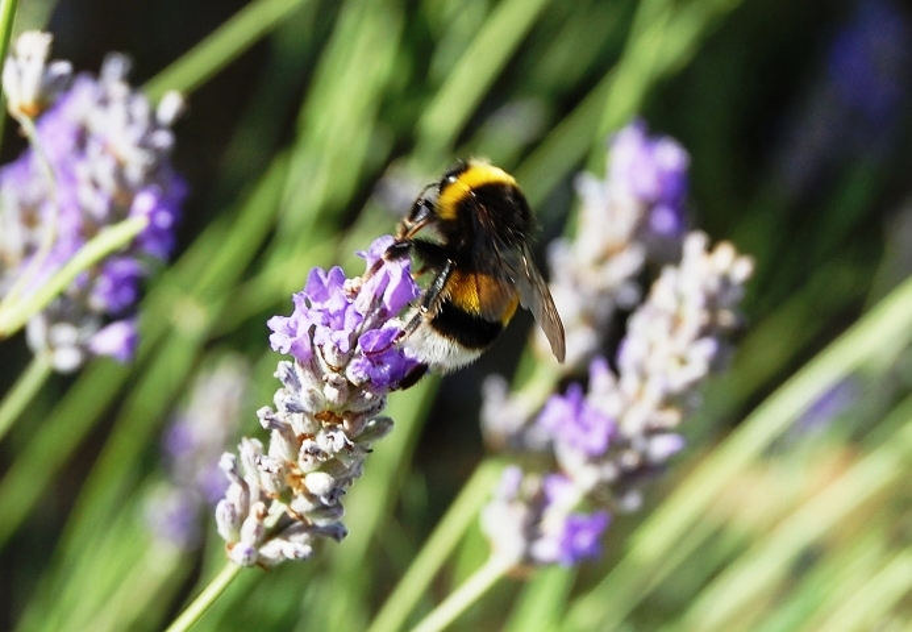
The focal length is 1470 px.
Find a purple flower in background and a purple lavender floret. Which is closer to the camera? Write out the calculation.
Purple flower in background: pixel (621, 414), depth ≈ 15.5 cm
Purple lavender floret: pixel (319, 412), depth ≈ 11.1 cm
Comparison: 11.1 < 15.5
Answer: purple lavender floret
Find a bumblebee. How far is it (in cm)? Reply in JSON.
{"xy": [471, 267], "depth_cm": 13.5}
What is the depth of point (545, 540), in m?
0.149
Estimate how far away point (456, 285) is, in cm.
13.4
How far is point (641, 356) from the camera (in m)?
0.155
